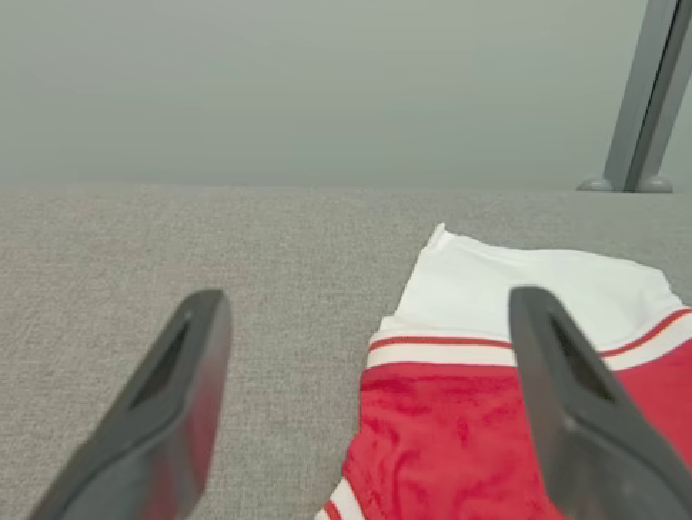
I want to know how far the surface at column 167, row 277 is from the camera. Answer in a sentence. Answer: From the lens, the surface at column 167, row 277 is about 34.7 centimetres away.
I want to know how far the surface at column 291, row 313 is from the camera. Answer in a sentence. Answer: From the lens, the surface at column 291, row 313 is about 32.2 centimetres away.
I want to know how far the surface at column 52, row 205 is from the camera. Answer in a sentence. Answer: From the lens, the surface at column 52, row 205 is about 42.6 centimetres away.
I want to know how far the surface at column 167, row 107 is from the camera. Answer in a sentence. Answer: From the lens, the surface at column 167, row 107 is about 71.3 centimetres away.
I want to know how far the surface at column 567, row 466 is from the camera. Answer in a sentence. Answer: From the lens, the surface at column 567, row 466 is about 7.9 centimetres away.
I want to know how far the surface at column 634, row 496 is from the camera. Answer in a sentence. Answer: From the lens, the surface at column 634, row 496 is about 6.8 centimetres away.
